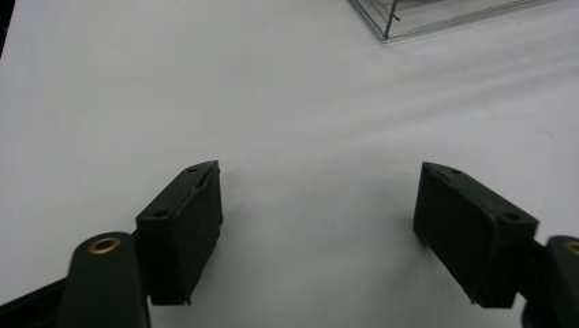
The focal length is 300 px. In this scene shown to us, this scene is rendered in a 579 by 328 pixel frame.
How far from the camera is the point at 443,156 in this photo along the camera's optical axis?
121 millimetres

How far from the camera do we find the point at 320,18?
0.169 metres

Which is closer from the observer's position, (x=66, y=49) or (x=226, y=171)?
(x=226, y=171)

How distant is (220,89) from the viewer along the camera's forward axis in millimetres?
143

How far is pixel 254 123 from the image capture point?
0.132 meters

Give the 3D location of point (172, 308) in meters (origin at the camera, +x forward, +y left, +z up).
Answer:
(0.090, 0.036, -0.044)

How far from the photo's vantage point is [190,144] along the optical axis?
0.415 feet

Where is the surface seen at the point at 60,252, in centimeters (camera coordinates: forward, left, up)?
(10.4, 8.1, -3.1)

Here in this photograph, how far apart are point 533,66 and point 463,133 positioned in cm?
6.1

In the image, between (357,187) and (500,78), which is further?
(500,78)

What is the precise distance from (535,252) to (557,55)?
0.142 meters

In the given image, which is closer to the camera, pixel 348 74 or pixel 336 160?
pixel 336 160

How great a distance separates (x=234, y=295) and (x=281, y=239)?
2.4 centimetres

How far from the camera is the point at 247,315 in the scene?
93 mm

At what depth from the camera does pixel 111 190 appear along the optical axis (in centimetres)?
11.6

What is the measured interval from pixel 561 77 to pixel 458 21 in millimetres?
58

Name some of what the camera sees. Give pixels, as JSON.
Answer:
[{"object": "clear box", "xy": [437, 14]}]

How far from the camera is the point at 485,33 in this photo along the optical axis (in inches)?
6.28
